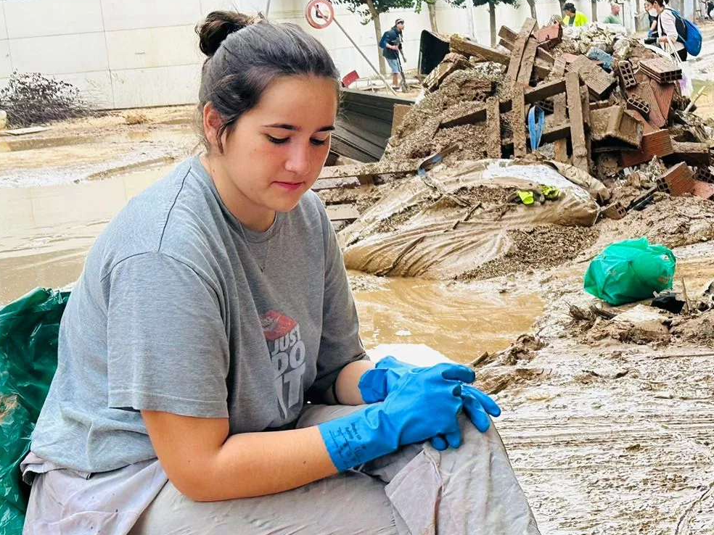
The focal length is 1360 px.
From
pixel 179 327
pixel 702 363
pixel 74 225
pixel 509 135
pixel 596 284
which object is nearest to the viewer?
pixel 179 327

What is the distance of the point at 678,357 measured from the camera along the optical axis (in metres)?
6.35

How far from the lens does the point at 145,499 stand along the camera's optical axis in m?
2.43

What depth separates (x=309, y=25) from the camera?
112 ft

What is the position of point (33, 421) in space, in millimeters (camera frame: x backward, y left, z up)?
(-2782, 649, -311)

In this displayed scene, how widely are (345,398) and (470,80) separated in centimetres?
1007

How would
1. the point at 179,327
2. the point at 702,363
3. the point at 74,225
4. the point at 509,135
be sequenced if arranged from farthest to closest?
the point at 74,225, the point at 509,135, the point at 702,363, the point at 179,327

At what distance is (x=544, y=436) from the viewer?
5370 millimetres

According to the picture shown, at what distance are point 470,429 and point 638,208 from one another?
865 cm

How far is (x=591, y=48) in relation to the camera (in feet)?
43.1

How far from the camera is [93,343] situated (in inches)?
98.3

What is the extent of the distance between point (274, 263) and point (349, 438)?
429 millimetres

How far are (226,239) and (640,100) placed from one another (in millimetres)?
10322

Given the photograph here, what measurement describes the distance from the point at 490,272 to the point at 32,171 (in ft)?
43.9

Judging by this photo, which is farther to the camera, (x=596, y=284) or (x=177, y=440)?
(x=596, y=284)

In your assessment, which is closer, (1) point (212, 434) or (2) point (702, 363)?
(1) point (212, 434)

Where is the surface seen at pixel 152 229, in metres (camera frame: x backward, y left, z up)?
(-2.39, 0.35, 0.06)

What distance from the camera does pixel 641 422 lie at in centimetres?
538

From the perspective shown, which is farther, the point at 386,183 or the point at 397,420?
the point at 386,183

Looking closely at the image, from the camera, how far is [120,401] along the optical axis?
2.34 metres

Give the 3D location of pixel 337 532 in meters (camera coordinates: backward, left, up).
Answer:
(-2.40, 0.04, -0.47)

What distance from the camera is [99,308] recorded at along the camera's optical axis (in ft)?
8.12

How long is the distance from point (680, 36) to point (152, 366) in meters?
18.6
